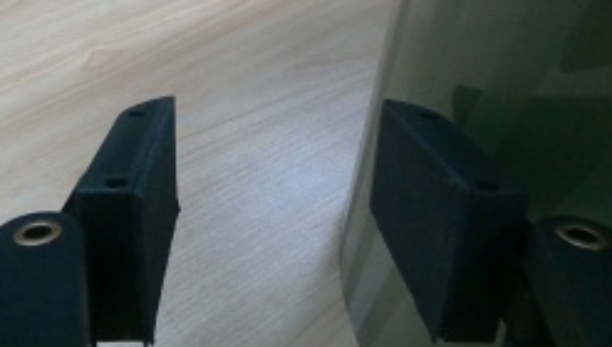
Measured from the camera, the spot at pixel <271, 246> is 21 cm away.
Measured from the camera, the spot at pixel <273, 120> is 25 cm away.
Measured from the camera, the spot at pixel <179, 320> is 19 cm away.
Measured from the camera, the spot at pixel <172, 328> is 19 cm away.
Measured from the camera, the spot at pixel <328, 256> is 21 cm away.
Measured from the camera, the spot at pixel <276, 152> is 24 cm away.
